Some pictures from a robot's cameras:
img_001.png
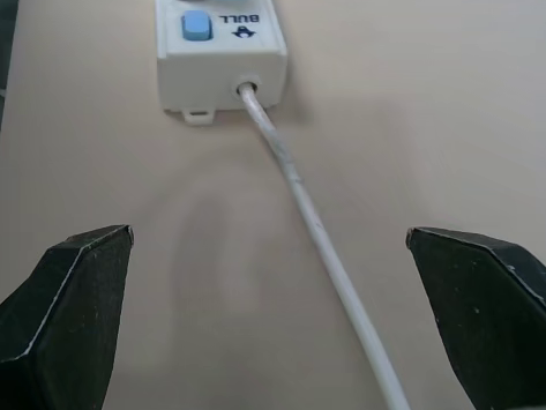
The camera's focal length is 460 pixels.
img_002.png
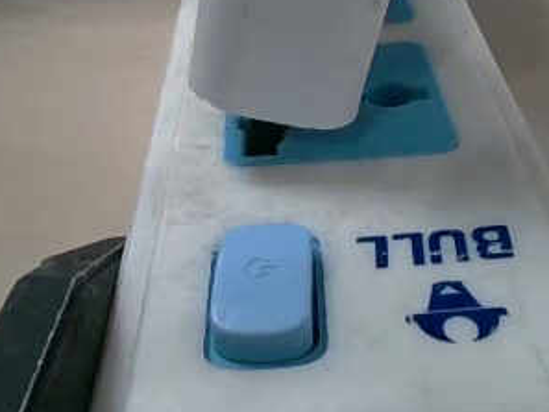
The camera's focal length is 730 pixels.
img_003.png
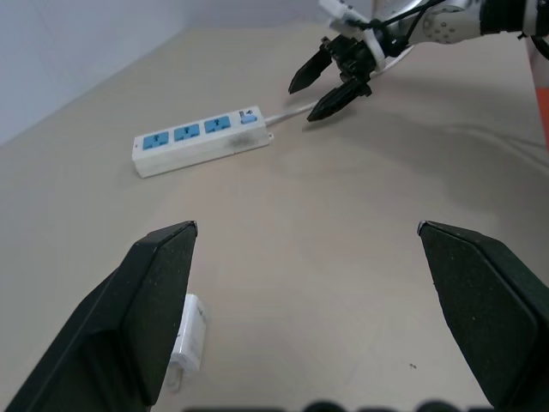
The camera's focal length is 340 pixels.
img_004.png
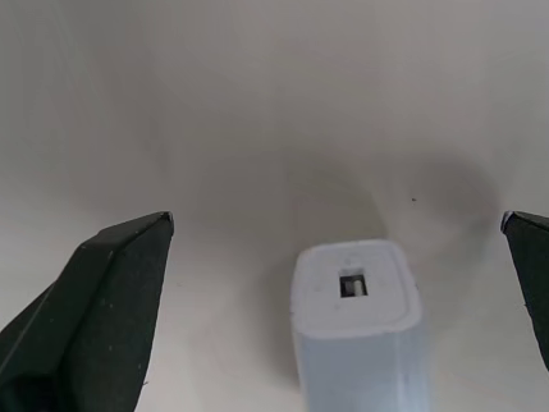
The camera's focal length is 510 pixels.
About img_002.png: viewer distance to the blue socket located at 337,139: 95 mm
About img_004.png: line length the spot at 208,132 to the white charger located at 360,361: 55 mm
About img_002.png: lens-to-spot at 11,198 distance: 163 mm
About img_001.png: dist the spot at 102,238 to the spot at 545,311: 71 mm
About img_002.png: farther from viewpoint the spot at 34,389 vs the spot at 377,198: the spot at 377,198
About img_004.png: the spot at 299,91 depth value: 103 mm
